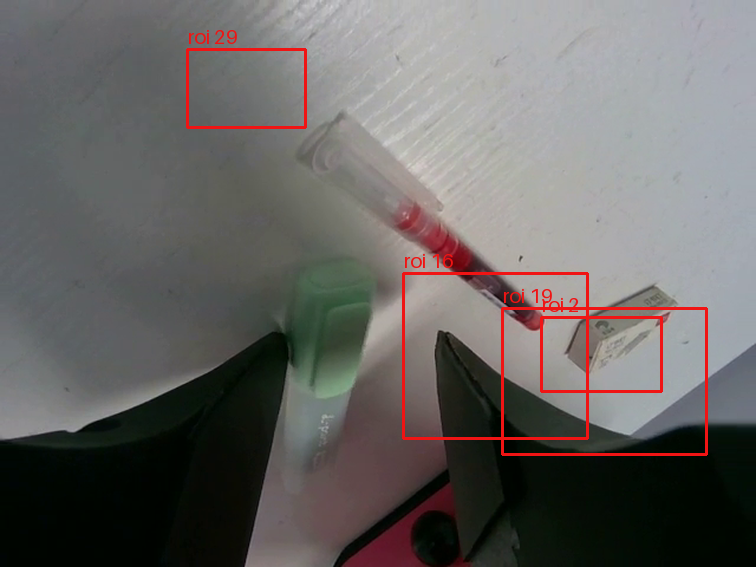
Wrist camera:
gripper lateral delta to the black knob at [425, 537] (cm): right by 3.4
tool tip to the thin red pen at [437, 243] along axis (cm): 1.7
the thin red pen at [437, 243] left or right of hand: right
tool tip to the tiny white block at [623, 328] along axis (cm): 5.6
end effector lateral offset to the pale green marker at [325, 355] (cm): left by 0.9
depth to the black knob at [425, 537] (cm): 26.6
